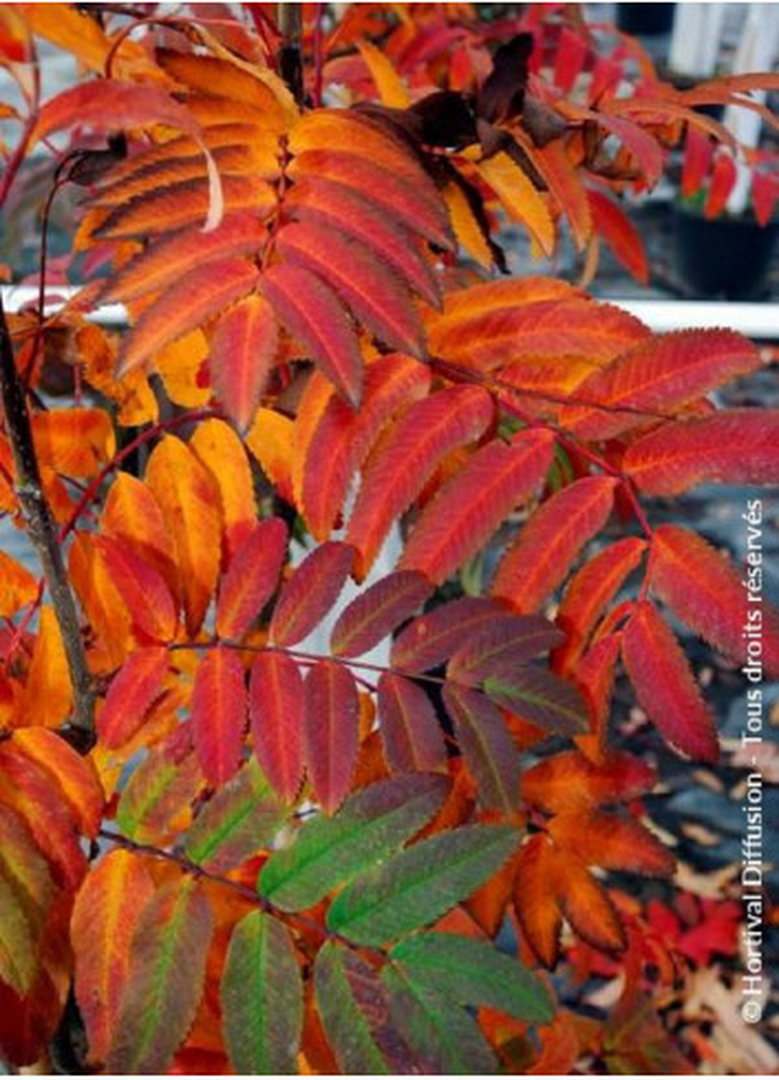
<question>Camera distance of the green leaf at (420,884)?</question>
<answer>Its depth is about 44.7 centimetres.</answer>
<question>Find the depth of the orange leaf at (107,941).</question>
<answer>Roughly 47.1 centimetres from the viewpoint.</answer>
<question>What's the camera's distance to the red leaf at (535,332)?</question>
<answer>Maybe 49.2 centimetres.</answer>
